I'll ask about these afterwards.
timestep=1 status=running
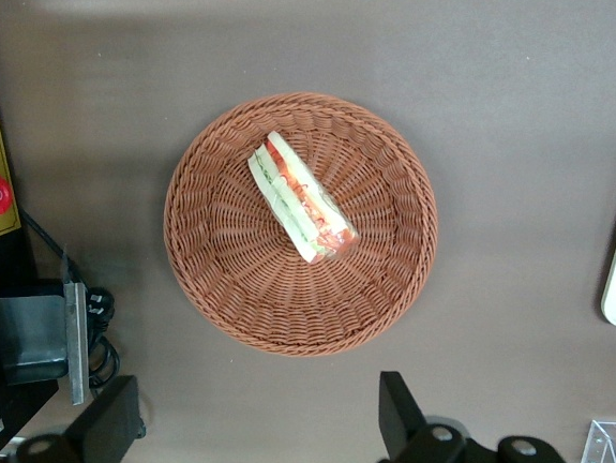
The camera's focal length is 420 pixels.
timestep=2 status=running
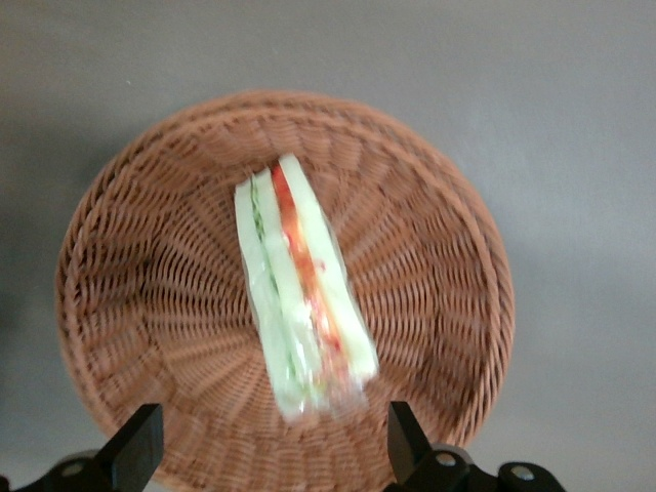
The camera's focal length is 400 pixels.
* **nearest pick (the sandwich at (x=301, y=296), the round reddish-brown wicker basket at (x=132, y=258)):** the sandwich
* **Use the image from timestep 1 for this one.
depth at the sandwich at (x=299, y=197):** 39cm
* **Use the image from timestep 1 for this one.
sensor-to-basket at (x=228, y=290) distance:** 50cm
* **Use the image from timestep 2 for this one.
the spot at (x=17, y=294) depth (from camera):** 31cm
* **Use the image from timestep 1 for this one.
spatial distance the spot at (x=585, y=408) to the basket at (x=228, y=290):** 51cm
